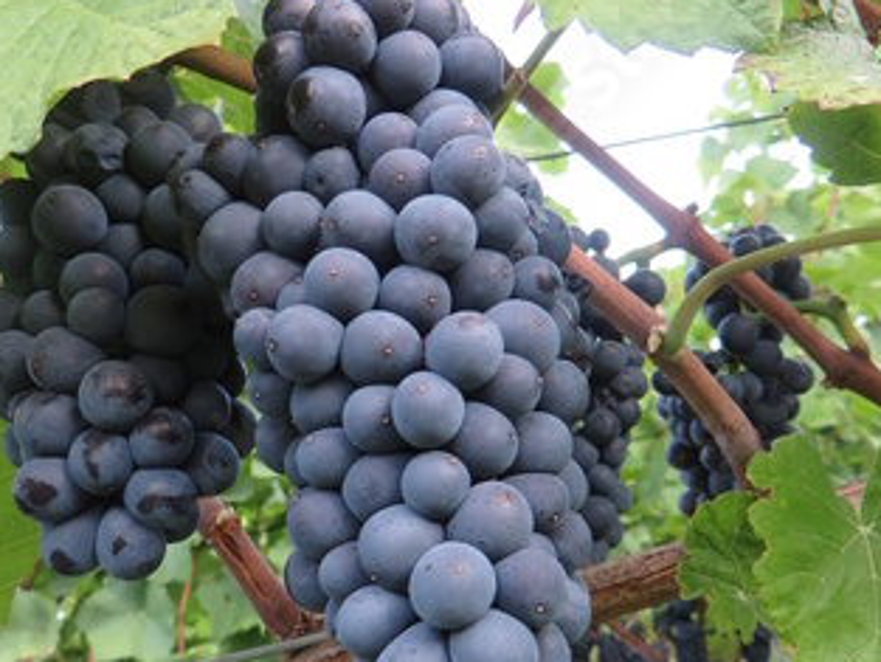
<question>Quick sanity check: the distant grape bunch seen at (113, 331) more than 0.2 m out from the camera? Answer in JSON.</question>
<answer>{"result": true}</answer>
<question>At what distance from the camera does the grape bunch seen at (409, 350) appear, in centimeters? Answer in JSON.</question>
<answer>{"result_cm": 33.9}</answer>
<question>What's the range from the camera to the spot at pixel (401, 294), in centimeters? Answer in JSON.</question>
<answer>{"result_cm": 34.2}</answer>
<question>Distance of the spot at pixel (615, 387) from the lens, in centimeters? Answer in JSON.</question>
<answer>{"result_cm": 51.5}</answer>
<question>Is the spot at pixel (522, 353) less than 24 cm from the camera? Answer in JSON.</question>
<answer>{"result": false}</answer>
